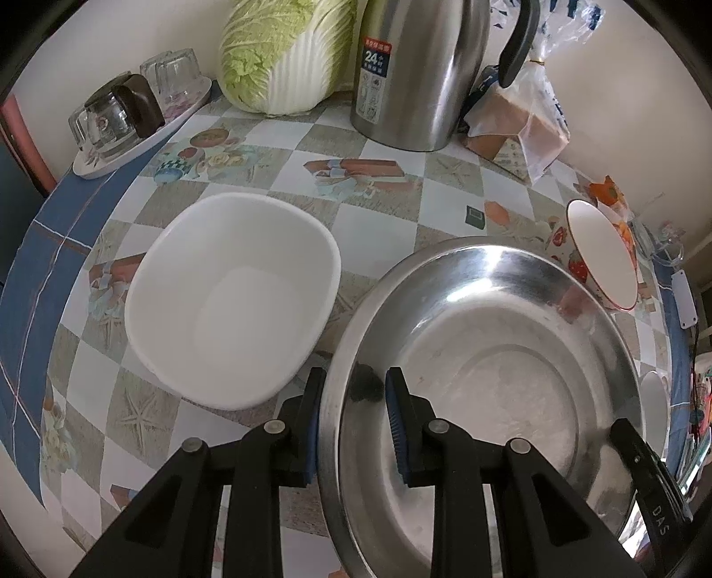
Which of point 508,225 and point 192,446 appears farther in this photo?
point 508,225

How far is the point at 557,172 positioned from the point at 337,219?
36.0 centimetres

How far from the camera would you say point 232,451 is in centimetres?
7.0

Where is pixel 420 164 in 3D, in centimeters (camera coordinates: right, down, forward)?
(6.8, -14.7, 25.0)

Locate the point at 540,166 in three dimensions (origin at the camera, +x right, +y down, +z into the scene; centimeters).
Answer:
(21.7, -16.2, 23.4)

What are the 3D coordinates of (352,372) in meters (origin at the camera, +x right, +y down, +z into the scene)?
(-0.001, 0.027, 0.107)

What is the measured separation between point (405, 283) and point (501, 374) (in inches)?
3.34

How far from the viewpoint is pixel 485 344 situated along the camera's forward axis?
0.496 feet

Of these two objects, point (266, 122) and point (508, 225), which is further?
point (266, 122)

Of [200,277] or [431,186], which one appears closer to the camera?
[200,277]

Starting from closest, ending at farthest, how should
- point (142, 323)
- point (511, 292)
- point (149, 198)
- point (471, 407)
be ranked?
1. point (142, 323)
2. point (471, 407)
3. point (511, 292)
4. point (149, 198)

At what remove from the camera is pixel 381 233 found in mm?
211

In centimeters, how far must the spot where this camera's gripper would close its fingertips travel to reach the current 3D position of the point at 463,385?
6.3

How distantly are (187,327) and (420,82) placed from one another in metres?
0.29

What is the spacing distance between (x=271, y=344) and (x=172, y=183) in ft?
0.68

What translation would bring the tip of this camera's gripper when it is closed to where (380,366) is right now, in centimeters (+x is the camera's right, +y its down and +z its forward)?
(1.3, -0.5, 0.1)

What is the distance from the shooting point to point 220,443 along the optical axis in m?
0.14

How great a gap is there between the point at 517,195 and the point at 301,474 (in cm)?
32.4

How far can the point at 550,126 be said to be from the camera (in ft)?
0.60

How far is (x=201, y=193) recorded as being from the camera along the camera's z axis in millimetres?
212

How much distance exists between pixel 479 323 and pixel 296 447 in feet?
0.42

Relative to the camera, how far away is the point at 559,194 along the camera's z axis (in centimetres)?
27.1

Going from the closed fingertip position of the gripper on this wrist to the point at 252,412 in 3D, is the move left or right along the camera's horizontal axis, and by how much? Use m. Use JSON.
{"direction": "left", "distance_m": 0.064}

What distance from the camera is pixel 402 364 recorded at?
0.14 m

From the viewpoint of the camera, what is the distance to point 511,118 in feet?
0.64

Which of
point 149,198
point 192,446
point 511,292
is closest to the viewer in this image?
point 192,446

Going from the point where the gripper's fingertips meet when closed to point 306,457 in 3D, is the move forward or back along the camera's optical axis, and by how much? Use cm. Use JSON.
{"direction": "back", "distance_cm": 6.0}
